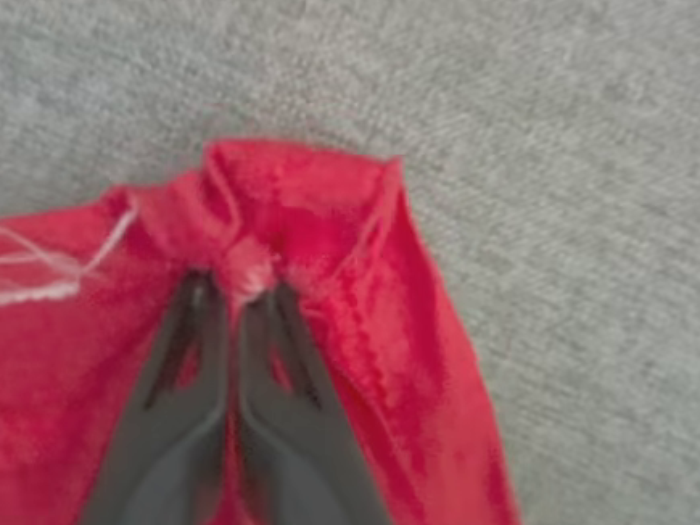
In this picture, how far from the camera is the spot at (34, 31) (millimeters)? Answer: 86 mm
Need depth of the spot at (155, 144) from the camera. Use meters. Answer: 0.091 m
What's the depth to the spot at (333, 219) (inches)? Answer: 3.7 in
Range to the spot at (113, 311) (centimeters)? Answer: 9.3 cm
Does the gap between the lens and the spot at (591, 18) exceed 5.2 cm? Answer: Yep
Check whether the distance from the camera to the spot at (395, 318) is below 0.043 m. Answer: Nope
